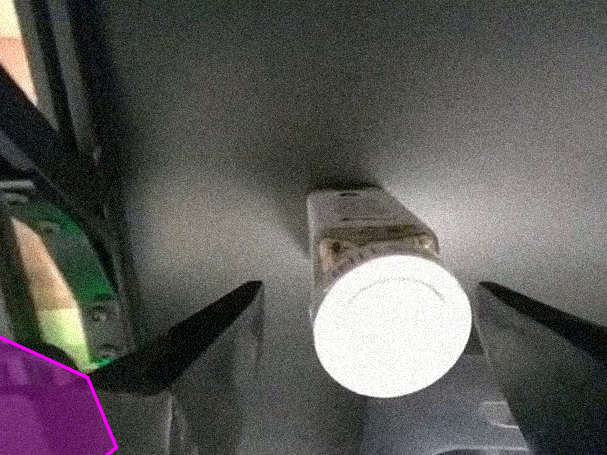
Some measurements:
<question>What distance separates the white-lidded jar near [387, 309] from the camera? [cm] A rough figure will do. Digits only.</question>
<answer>11</answer>
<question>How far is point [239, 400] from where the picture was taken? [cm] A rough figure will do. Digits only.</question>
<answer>9</answer>
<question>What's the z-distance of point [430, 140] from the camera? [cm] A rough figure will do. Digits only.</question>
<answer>21</answer>
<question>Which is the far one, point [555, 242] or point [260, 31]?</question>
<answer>point [555, 242]</answer>
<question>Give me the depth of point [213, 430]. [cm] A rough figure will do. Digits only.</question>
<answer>7</answer>
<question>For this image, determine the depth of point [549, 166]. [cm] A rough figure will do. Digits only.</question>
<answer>21</answer>
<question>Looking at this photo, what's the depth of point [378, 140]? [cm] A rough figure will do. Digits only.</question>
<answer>21</answer>
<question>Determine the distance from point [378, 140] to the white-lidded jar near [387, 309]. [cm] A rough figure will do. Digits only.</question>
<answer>11</answer>
